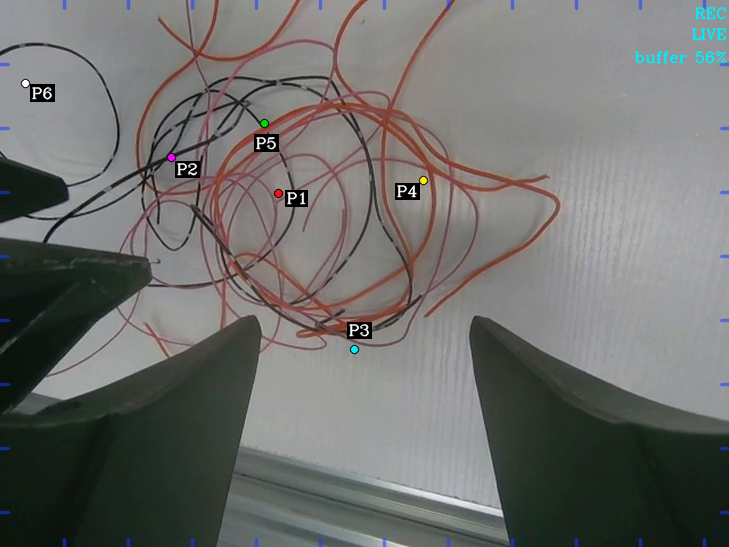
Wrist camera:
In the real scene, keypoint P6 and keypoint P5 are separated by 7.4 in, point to point.
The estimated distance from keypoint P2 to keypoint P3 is 6.7 in.
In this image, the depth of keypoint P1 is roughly 10.5 in.
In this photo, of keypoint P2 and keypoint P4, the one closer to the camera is keypoint P4.
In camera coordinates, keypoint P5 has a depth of 10.3 in.
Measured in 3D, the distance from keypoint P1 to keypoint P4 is 3.4 in.
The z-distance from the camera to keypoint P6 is 12.0 in.
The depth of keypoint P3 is 10.6 in.
